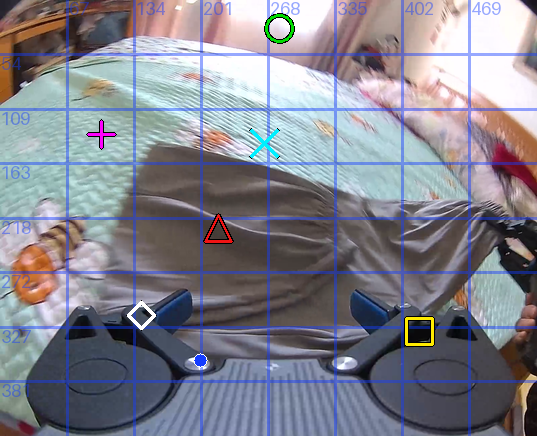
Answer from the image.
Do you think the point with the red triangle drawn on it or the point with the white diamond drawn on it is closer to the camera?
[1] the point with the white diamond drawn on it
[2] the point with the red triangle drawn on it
1
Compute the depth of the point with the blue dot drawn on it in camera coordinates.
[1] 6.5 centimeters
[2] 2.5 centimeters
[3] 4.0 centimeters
1
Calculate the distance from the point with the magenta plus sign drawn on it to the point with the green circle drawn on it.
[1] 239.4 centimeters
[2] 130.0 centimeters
1
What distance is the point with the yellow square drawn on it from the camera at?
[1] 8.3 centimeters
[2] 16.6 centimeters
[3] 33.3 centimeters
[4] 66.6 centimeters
1
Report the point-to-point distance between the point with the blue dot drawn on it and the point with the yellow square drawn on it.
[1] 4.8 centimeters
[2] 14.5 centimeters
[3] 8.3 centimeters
3
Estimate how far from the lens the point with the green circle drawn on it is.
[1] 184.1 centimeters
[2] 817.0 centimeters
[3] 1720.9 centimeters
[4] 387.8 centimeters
1
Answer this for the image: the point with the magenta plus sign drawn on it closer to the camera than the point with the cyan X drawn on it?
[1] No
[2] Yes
2
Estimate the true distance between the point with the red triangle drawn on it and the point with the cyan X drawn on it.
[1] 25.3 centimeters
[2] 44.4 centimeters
1
